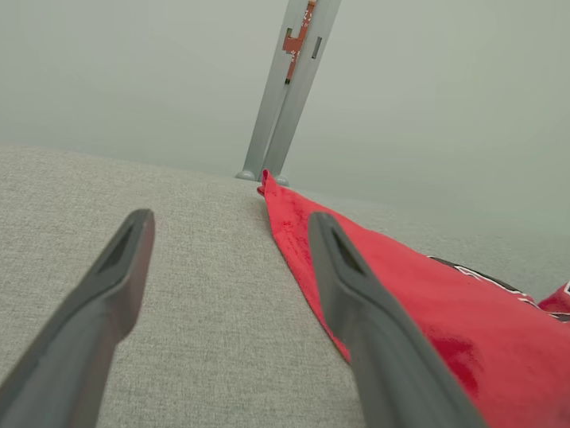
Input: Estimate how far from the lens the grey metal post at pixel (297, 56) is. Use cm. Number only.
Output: 66.0
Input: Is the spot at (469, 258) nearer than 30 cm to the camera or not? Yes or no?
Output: No.
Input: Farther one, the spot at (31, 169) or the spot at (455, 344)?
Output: spot at (31, 169)
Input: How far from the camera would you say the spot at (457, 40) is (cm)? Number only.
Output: 70.9
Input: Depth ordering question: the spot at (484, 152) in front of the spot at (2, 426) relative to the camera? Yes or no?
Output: No.
